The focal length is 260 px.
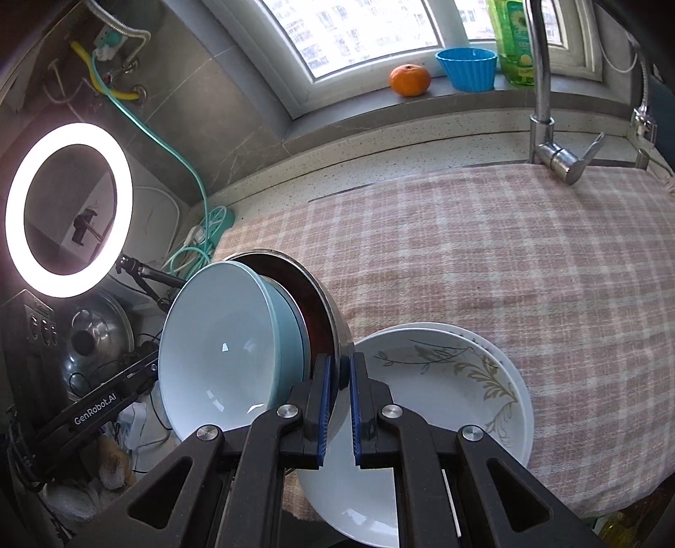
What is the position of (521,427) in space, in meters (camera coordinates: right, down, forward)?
(0.131, 0.097, 0.134)

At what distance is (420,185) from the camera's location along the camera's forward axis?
323mm

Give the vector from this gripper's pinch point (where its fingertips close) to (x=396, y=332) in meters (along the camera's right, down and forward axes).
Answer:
(0.043, -0.006, 0.067)

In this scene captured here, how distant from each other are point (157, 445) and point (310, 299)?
0.520 metres

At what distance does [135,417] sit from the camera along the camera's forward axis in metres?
0.393

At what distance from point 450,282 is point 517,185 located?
0.176 meters

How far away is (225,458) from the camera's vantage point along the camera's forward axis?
0.200ft

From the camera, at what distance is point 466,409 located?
18.1cm

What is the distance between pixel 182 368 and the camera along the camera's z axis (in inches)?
5.59

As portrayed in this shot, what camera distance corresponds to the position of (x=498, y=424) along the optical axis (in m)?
0.151

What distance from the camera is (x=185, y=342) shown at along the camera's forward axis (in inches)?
5.81

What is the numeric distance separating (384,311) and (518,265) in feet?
0.503

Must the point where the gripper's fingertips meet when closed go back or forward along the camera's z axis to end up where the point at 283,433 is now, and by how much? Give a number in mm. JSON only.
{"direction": "back", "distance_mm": 60}

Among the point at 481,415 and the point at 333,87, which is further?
the point at 333,87

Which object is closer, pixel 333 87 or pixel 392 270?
pixel 392 270

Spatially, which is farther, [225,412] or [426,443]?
[225,412]

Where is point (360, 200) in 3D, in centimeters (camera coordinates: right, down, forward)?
(3.1, -13.4, 35.9)

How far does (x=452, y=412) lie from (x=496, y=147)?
42.1cm

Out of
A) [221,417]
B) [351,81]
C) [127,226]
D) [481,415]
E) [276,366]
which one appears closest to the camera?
[276,366]

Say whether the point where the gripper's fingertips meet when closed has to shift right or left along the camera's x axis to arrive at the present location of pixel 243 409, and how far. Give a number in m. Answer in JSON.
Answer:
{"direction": "left", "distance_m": 0.056}

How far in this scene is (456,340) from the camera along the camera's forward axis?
17.9cm

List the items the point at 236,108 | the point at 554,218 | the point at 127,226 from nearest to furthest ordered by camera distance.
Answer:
the point at 554,218 < the point at 127,226 < the point at 236,108

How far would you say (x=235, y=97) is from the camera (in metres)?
0.349

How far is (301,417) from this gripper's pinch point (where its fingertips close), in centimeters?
5.5

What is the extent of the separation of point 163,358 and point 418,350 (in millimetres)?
189

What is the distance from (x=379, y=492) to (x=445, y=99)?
1.796ft

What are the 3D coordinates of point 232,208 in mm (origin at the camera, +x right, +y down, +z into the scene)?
(-265, -211, 586)
